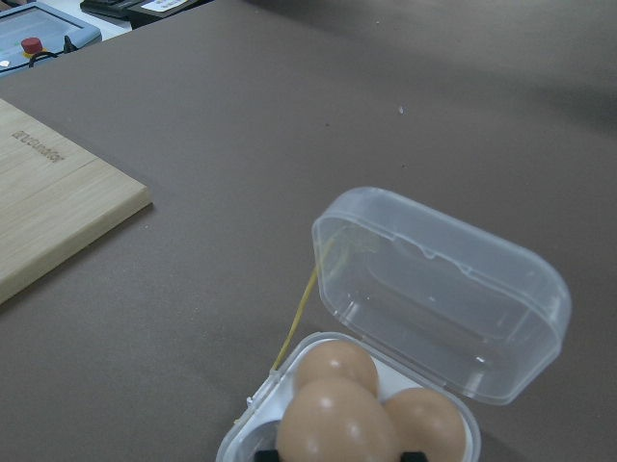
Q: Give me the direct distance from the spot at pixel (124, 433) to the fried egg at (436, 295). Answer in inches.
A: I don't see the fried egg anywhere in the frame.
